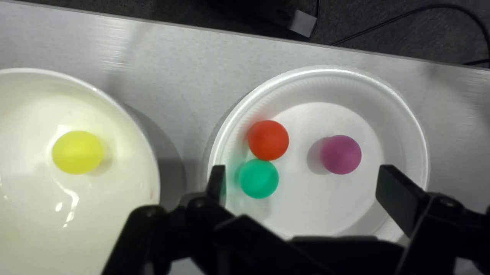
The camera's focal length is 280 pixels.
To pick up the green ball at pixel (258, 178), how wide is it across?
approximately 4.3 cm
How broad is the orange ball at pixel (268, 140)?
approximately 4.2 cm
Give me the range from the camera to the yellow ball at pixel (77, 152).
approximately 25.2 cm
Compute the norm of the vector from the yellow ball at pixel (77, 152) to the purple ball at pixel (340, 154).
approximately 24.6 cm
